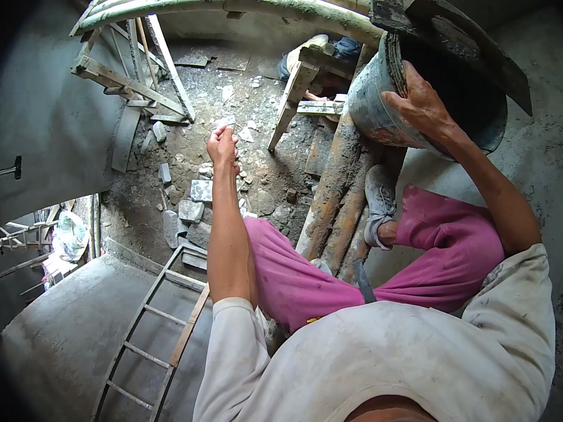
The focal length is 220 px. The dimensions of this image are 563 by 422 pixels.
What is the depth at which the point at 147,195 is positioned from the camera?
2.247 metres

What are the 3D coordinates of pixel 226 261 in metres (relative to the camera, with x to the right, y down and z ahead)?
(-0.088, 0.079, 0.327)

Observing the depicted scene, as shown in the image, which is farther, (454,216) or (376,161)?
(376,161)

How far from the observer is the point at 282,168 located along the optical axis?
210.0cm

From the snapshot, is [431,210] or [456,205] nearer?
[456,205]

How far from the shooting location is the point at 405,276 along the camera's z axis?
0.365 metres

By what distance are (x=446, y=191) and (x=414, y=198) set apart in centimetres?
51.6

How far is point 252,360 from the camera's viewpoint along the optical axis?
23.0 cm

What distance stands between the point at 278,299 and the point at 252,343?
167mm

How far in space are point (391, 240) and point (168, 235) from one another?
2.261m

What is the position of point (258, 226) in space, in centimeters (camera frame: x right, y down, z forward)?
(-4.3, 2.9, 41.5)

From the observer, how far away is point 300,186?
2.104 m

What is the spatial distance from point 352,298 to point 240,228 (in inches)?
9.82

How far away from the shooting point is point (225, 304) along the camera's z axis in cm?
27.9

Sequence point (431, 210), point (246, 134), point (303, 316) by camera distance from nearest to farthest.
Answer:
point (431, 210) < point (303, 316) < point (246, 134)

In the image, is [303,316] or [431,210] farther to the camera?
[303,316]

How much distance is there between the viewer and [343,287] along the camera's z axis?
1.316ft

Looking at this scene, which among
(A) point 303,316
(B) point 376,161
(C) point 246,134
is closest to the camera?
(A) point 303,316

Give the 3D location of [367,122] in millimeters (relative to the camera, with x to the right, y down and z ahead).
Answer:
(217, -232, 492)

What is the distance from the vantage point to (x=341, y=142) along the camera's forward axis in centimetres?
61.9

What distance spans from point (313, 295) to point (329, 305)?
3.9 centimetres

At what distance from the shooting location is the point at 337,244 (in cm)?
70.0

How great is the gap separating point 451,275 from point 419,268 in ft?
0.287
